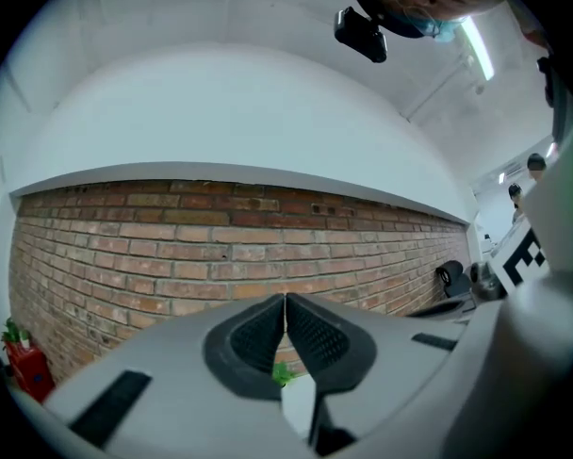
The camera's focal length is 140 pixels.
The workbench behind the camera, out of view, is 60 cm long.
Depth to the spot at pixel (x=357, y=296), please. I'd estimate 0.510 metres.
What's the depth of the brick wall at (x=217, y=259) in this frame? 0.405 metres or so.
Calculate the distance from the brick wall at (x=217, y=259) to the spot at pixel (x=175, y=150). Just about 0.347 metres.
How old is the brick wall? I can't tell the wall's age from a photo.
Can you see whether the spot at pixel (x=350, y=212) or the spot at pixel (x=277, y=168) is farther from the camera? Probably the spot at pixel (x=350, y=212).
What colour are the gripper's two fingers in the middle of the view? Black
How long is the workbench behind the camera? 60 cm
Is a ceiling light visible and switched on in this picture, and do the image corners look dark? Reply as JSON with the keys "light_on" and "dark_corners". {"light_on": true, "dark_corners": true}
